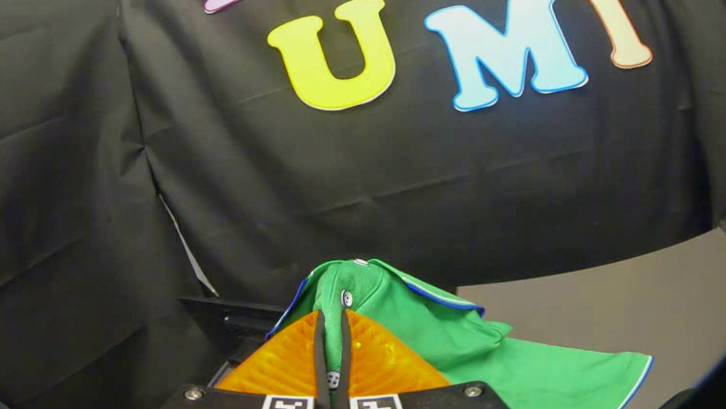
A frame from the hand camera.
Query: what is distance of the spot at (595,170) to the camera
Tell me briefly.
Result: 66.6 centimeters, roughly.
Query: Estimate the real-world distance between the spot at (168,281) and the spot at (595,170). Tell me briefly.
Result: Roughly 123.4 centimeters in a straight line.
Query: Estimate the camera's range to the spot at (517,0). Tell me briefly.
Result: 54.2 centimeters, roughly.
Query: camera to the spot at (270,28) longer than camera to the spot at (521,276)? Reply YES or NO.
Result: NO.
